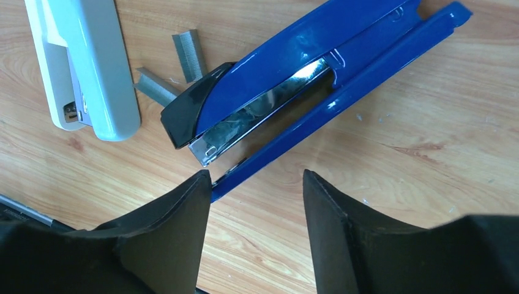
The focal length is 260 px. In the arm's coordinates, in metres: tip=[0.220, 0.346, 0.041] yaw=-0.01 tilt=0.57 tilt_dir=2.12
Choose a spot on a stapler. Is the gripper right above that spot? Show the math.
Stapler: pixel (74, 24)
Spot straight below the gripper: (246, 177)
Gap right in the image ≈ -0.097 m
Gap up in the image ≈ 0.081 m
Image right, in the arm's axes = (cos(yaw), sin(yaw)) = (cos(-0.01), sin(-0.01)) = (1.000, -0.010)
Image up, in the arm's axes = (-sin(yaw), cos(yaw)) = (0.010, 1.000)
Move = gap right * image right + gap up * image up = -0.097 * (1.000, -0.010) + 0.081 * (0.010, 1.000) = (-0.096, 0.082) m
Target = tip + move = (0.220, 0.346) + (-0.096, 0.082) = (0.124, 0.428) m
Distance to move = sqrt((-0.096)^2 + 0.082^2) = 0.126 m
Lined up (within 0.02 m)? 0.126 >= 0.02, so no
